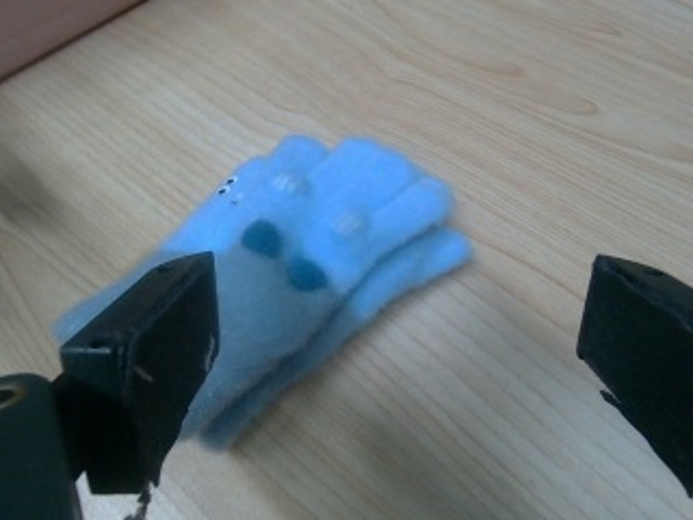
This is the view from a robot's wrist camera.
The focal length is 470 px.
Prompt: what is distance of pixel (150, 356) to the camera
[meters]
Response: 0.069 m

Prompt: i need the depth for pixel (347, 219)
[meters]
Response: 0.173 m

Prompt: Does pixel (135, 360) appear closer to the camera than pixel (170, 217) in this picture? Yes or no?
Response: yes

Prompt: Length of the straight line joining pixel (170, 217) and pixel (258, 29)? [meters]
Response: 0.130 m

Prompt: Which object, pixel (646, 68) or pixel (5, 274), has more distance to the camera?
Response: pixel (646, 68)

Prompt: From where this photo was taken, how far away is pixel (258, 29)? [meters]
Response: 0.260 m

